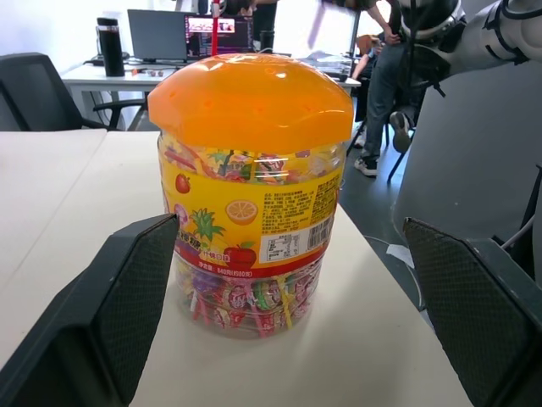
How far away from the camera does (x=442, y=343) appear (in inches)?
3.17

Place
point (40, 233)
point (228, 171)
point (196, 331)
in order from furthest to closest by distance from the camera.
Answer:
point (40, 233)
point (196, 331)
point (228, 171)

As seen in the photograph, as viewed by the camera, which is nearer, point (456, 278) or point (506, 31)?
point (456, 278)

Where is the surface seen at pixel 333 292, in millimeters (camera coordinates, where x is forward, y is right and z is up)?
(317, 59, -83)

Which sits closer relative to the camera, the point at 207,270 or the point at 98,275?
the point at 98,275

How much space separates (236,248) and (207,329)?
0.099 m

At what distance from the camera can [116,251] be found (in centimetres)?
6.9

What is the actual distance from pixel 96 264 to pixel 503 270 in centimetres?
8.0

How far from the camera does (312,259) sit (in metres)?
0.235

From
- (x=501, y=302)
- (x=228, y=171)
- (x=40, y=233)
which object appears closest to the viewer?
(x=501, y=302)

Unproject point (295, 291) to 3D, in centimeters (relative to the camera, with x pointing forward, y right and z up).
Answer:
(24.8, 1.9, -6.4)

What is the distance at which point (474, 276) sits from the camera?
69 millimetres

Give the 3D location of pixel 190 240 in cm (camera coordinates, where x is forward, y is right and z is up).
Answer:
(22.5, -5.4, -2.4)

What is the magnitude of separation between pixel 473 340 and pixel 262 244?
0.492ft

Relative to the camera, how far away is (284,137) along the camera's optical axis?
0.586ft

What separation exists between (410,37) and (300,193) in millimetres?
292

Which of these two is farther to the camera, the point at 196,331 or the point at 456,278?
the point at 196,331

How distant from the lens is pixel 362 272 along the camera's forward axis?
0.345 metres

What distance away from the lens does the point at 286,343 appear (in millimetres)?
264

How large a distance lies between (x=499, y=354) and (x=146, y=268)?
73mm

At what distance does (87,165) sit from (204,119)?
0.463m

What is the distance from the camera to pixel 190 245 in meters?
0.227

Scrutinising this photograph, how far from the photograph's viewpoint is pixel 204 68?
19.9cm
